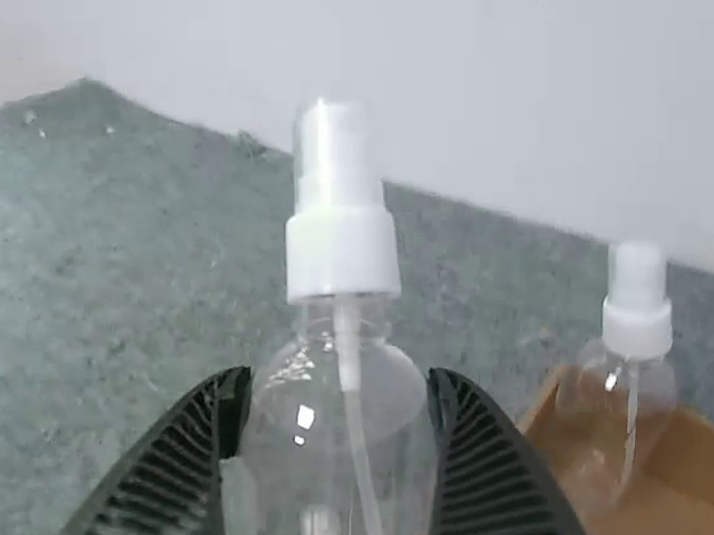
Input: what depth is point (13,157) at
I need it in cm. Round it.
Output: I'd estimate 65 centimetres.
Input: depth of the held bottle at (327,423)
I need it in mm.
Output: I'd estimate 119 millimetres.
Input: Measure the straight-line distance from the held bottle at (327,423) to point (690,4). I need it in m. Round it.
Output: Roughly 0.42 metres in a straight line.
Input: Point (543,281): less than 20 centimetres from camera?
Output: No.
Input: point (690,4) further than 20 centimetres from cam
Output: Yes.
